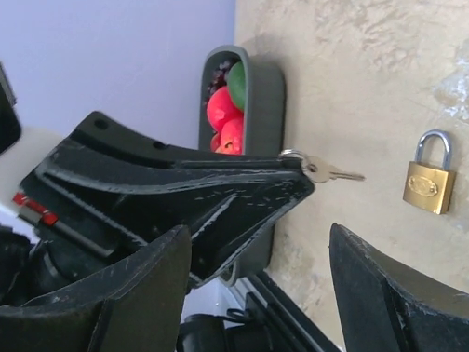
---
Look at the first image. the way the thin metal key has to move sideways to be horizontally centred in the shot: left.
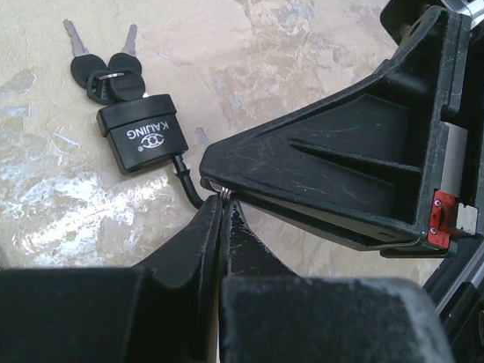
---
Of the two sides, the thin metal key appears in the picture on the left.
